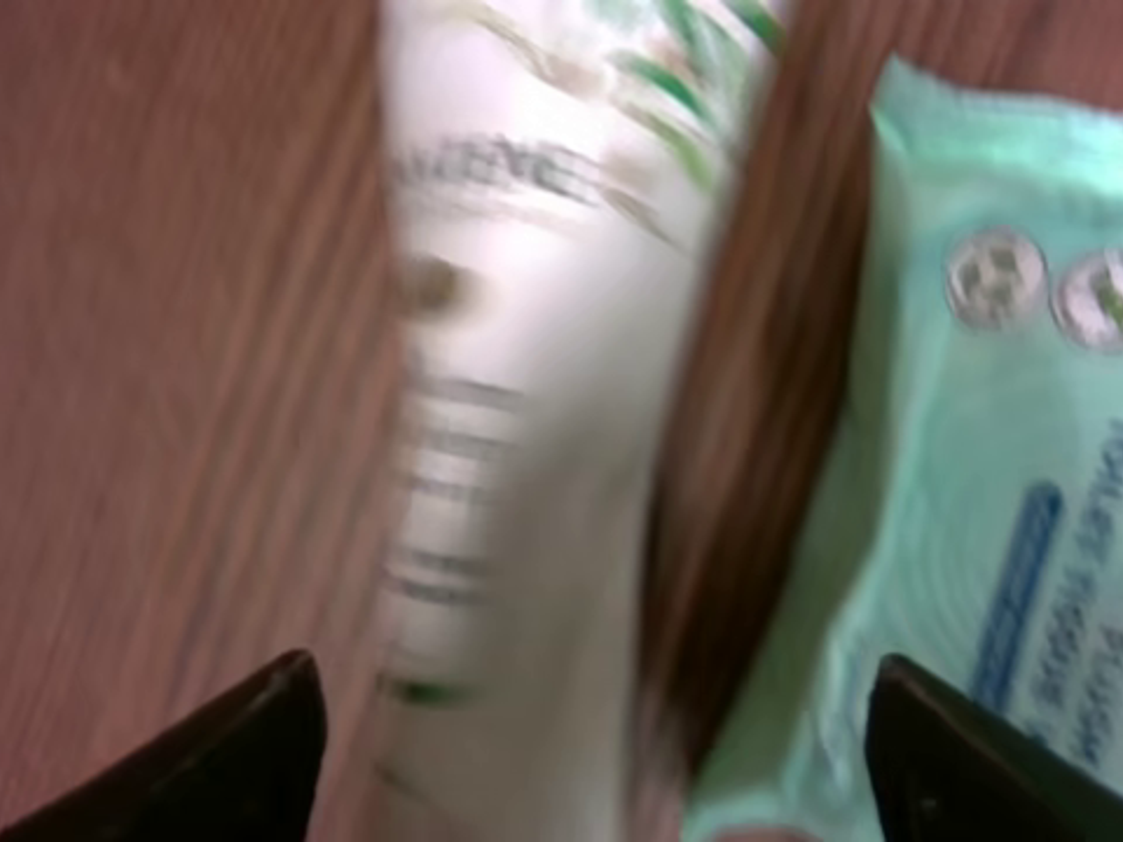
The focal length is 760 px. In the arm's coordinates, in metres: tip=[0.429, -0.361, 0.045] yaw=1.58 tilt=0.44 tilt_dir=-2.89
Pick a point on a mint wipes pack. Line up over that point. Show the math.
Mint wipes pack: pixel (1075, 482)
Going straight down, the gripper lands at: (622, 605)
Gap right in the image ≈ 0.066 m
Gap up in the image ≈ 0.025 m
Image right, in the arm's axes = (cos(yaw), sin(yaw)) = (cos(1.58), sin(1.58)) = (-0.009, 1.000)
Image up, in the arm's axes = (-sin(yaw), cos(yaw)) = (-1.000, -0.009)
Move = gap right × image right + gap up × image up = 0.066 × (-0.009, 1.000) + 0.025 × (-1.000, -0.009) = (-0.026, 0.066) m
Goal = tip + move = (0.429, -0.361) + (-0.026, 0.066) = (0.403, -0.295) m
Length of the move = √((-0.026)² + 0.066²) = 0.071 m
Lined up to begin with (within 0.02 m)? 0.071 ≥ 0.02, so no
